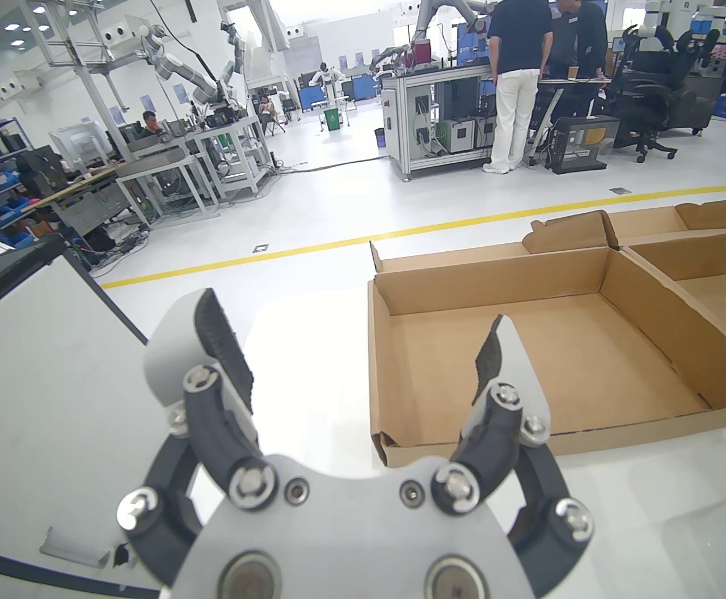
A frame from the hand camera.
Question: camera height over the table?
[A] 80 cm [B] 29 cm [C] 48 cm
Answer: [B]

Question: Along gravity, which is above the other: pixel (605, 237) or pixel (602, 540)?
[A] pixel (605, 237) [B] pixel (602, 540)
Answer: [A]

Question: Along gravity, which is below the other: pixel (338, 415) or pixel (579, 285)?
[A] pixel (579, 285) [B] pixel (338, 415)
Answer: [B]

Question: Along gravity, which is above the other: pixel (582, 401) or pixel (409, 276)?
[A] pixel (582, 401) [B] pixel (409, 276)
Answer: [B]

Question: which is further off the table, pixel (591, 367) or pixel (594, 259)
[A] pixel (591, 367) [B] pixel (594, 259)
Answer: [B]

